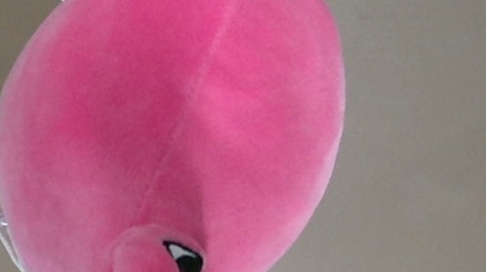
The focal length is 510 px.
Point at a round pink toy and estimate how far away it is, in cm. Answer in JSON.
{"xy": [177, 113], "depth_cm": 18.8}
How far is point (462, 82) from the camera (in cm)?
54.1
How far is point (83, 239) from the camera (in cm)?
17.7
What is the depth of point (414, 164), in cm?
62.0
